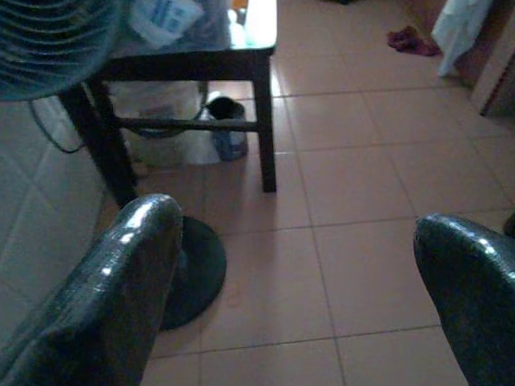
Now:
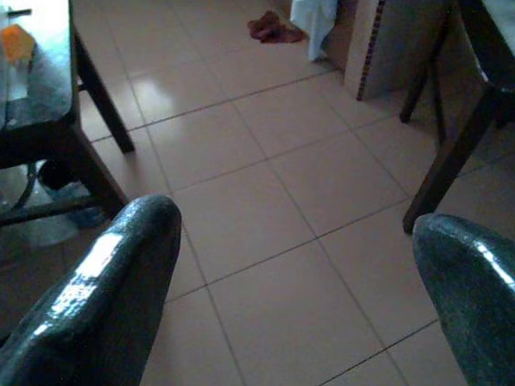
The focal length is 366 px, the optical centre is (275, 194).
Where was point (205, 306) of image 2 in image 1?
[307, 243]
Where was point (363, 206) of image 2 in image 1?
[466, 203]
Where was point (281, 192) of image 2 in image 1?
[391, 174]
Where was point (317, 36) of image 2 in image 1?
[453, 53]
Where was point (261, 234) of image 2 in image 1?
[366, 202]
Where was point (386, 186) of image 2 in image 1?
[493, 192]
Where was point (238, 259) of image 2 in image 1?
[343, 216]
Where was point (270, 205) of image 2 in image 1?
[379, 181]
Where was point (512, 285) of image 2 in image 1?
on the gripper
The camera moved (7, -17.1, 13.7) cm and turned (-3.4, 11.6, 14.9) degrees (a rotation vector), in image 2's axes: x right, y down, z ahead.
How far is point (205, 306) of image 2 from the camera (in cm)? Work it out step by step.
In image 1: (307, 243)
Lens distortion: small
With the camera's turn undone = (307, 243) rotated by (3.4, -11.6, -14.9) degrees = (242, 221)
Parallax in y = 221 − 306 = -85 px
Pixels from centre = 221 − 194 = 27 px
Depth = (focal length × move down − pixels from centre × move ahead) ÷ parallax = (366 × (-17.1) − 27 × 13.7) ÷ (-85) = (-6258.6 − 369.9) ÷ (-85) = -6628.5 ÷ (-85) = 78.0 cm
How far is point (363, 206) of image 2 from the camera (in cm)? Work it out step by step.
In image 1: (466, 203)
Lens distortion: small
With the camera's turn undone = (466, 203) rotated by (3.4, -11.6, -14.9) degrees = (375, 145)
Parallax in y = 145 − 206 = -61 px
Pixels from centre = 145 − 194 = -49 px
Depth = (focal length × move down − pixels from centre × move ahead) ÷ parallax = (366 × (-17.1) − (-49) × 13.7) ÷ (-61) = (-6258.6 − (-671.3)) ÷ (-61) = -5587.3 ÷ (-61) = 91.6 cm
